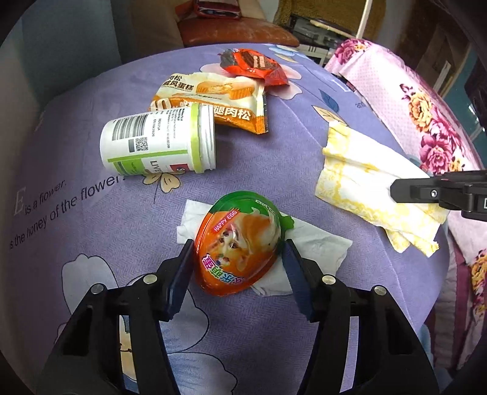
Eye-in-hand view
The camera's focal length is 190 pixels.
Question: After mirroring the image horizontally, which of the two has the smaller x coordinate, the tissue or the egg seen at (240,243)?
Answer: The tissue.

Question: If the egg seen at (240,243) tows the tissue behind it, which way is the pair heading in the image, right or left?
Answer: Left.

